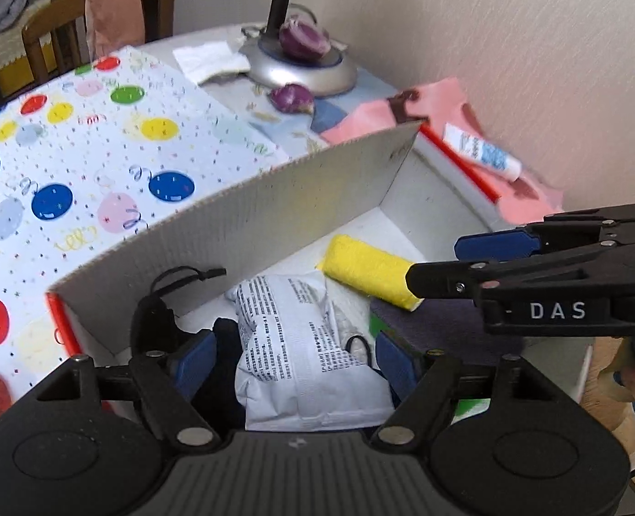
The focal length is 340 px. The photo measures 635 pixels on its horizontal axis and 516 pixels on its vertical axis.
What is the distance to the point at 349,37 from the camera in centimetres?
50.8

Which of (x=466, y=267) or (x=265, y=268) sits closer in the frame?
(x=466, y=267)

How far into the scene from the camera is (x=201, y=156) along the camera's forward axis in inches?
11.99

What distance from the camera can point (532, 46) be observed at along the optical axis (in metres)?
0.335

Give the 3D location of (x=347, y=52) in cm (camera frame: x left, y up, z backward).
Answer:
(-5.9, 36.3, -52.9)

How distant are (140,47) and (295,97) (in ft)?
0.903

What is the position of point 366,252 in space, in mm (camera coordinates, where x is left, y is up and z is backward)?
(-36, 4, -252)

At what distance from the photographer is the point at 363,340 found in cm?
23.1

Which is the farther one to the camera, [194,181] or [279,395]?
[194,181]

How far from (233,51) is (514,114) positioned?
425 millimetres

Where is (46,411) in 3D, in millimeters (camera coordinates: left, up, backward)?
(55, -32, -48)

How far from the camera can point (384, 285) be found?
0.233 meters

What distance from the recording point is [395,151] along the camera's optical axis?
25.2cm

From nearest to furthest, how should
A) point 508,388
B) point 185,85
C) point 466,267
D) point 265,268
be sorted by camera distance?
point 508,388 < point 466,267 < point 265,268 < point 185,85

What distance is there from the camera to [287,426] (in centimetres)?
15.3

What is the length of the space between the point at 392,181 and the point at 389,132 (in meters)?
0.071

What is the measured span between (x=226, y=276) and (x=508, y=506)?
208mm

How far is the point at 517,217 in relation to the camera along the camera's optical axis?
1.187 ft

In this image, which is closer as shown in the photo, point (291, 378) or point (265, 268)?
point (291, 378)

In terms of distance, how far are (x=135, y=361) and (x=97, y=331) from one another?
0.098 meters

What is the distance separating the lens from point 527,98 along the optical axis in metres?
0.389

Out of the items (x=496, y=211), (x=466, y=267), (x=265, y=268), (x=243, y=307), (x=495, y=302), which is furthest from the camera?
(x=265, y=268)

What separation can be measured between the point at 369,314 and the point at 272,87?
29.9 centimetres
